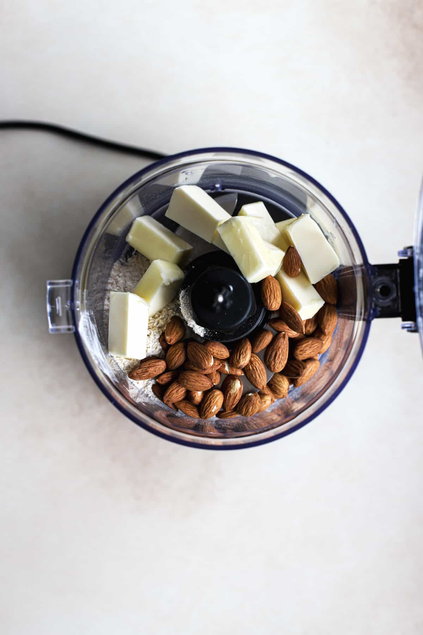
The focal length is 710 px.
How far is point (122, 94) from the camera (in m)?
0.47
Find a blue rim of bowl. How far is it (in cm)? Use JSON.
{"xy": [192, 442], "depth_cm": 42.5}
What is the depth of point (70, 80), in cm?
46.6
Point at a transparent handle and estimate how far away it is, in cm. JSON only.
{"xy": [60, 306], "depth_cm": 40.7}
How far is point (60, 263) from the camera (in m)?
0.46
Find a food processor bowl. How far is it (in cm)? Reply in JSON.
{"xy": [154, 201], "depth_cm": 43.8}
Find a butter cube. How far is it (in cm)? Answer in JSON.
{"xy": [312, 248], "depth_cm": 39.6}
